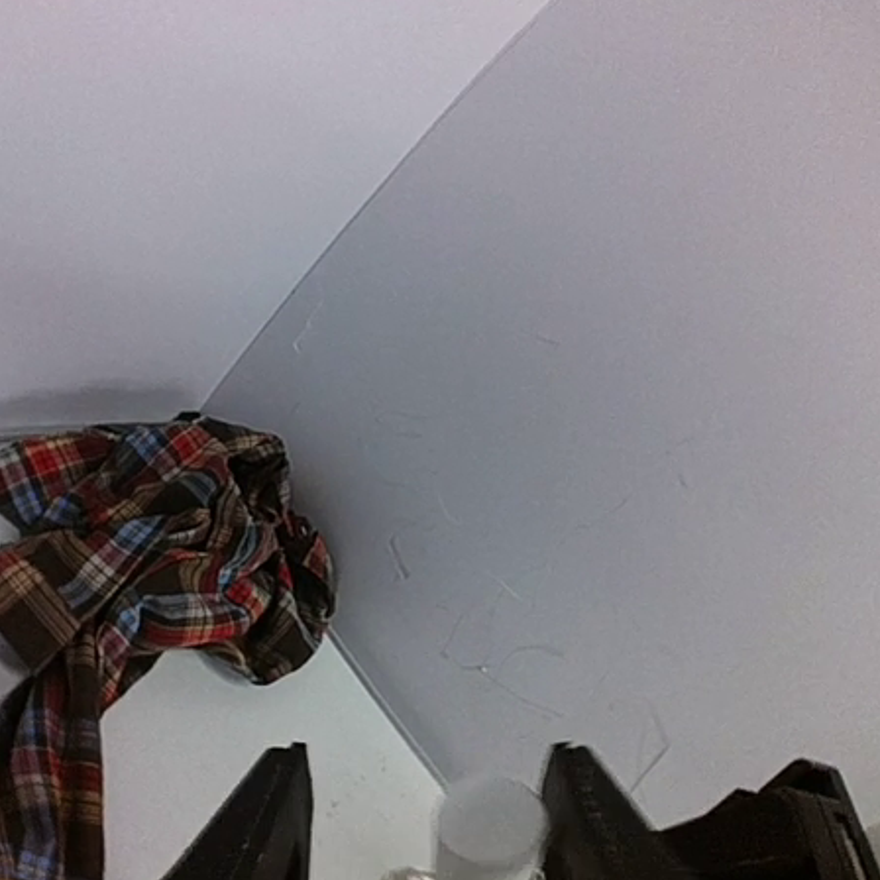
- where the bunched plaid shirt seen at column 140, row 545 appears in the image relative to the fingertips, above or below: above
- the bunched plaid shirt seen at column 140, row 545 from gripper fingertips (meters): 0.44
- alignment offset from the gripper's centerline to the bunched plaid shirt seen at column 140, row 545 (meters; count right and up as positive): [-0.23, -0.19]
